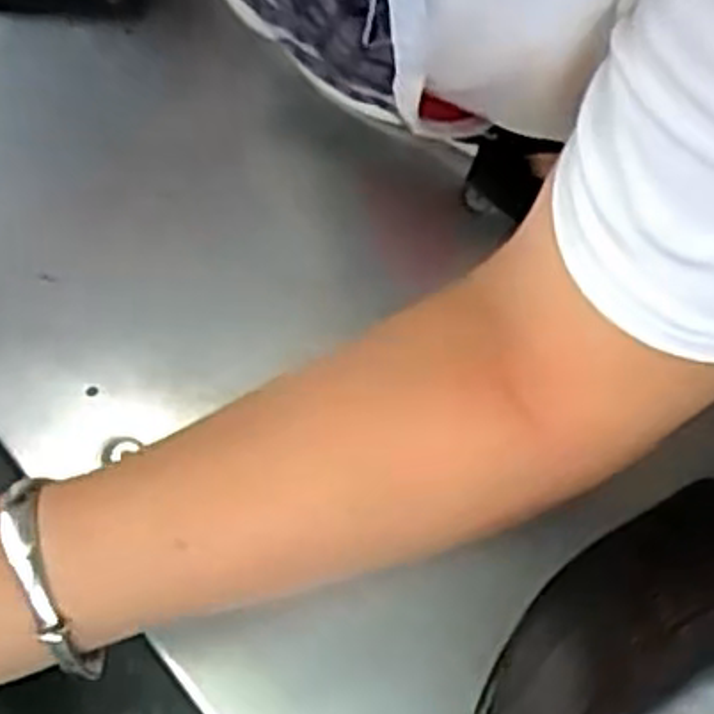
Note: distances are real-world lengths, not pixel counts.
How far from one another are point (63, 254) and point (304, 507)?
21.8 cm

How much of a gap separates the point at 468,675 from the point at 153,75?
29.4 centimetres

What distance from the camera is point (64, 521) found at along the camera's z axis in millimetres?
292

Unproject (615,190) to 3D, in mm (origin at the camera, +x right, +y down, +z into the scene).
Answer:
(56, -36, 236)

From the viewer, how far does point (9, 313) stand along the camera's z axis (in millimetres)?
450

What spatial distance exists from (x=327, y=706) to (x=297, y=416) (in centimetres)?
13.2

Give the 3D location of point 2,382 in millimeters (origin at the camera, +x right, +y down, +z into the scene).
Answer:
(-136, 10, 442)

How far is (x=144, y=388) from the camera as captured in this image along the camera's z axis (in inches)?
17.41

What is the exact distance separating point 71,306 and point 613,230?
0.272 m

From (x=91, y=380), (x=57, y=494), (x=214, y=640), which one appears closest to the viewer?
(x=57, y=494)

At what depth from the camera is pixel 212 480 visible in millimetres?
299

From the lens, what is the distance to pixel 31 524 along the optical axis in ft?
0.966

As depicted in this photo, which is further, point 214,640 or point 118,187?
point 118,187

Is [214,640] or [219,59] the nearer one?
[214,640]

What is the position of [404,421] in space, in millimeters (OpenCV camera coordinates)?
(13, 17, 292)

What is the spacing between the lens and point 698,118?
0.667 ft

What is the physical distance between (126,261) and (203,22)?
0.409ft

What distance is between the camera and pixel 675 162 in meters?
0.214

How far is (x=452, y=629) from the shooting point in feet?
1.305

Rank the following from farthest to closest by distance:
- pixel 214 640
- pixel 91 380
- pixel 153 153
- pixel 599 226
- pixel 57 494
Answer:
pixel 153 153, pixel 91 380, pixel 214 640, pixel 57 494, pixel 599 226

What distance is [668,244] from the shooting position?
225 millimetres

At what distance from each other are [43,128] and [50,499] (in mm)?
238

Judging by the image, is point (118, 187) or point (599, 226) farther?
point (118, 187)
